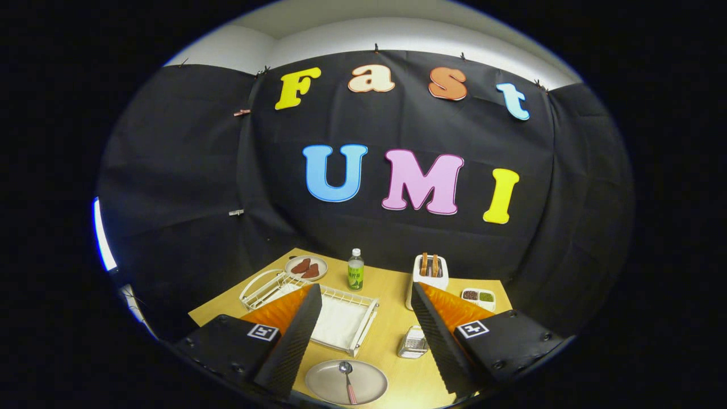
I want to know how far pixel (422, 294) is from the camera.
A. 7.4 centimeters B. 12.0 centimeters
B
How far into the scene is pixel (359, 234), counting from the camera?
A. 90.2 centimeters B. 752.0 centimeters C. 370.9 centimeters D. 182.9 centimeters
A
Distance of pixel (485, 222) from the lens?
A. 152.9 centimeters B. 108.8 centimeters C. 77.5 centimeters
C
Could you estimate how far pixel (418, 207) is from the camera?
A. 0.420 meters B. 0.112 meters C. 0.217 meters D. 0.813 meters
D
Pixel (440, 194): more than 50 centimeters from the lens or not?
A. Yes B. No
A
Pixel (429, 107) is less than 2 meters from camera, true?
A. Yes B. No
A
